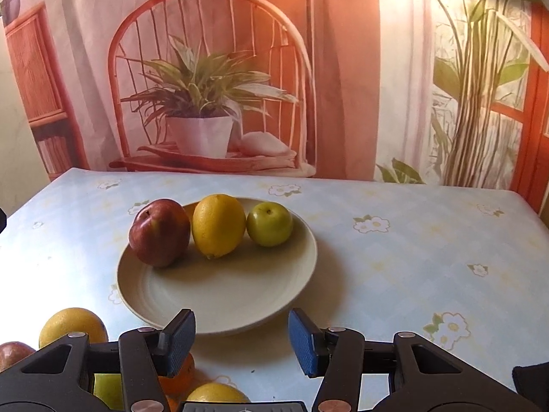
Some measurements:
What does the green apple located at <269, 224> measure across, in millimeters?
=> 48 millimeters
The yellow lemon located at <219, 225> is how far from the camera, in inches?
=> 12.0 inches
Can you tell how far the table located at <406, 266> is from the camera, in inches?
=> 11.6 inches
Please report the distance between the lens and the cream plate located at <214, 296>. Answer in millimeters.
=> 292 millimeters
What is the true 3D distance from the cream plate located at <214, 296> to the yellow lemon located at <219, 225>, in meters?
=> 0.068 meters
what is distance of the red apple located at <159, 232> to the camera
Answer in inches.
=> 11.8 inches
